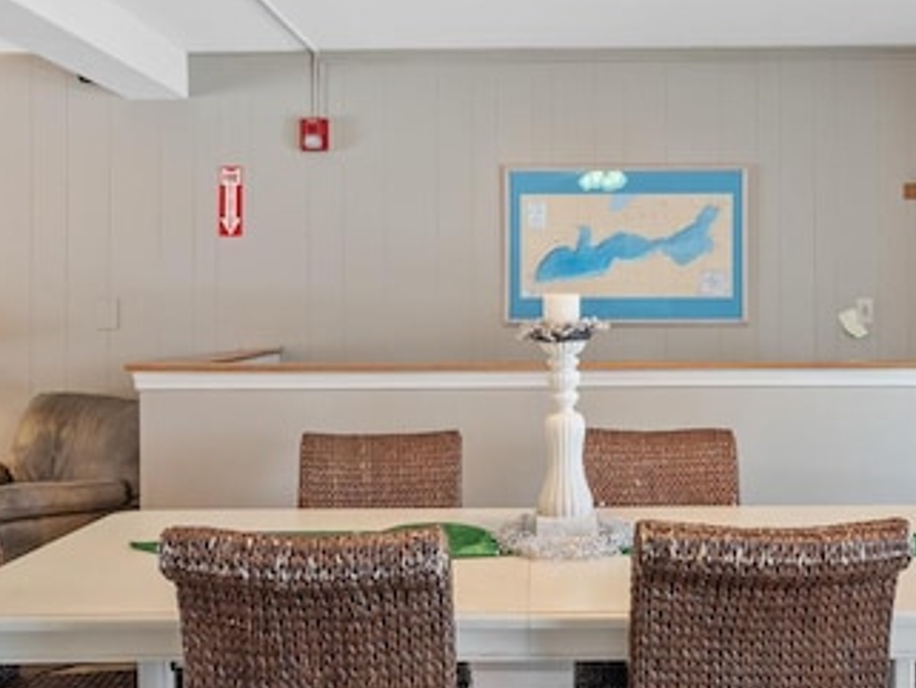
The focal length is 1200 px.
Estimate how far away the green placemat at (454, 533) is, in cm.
253.7
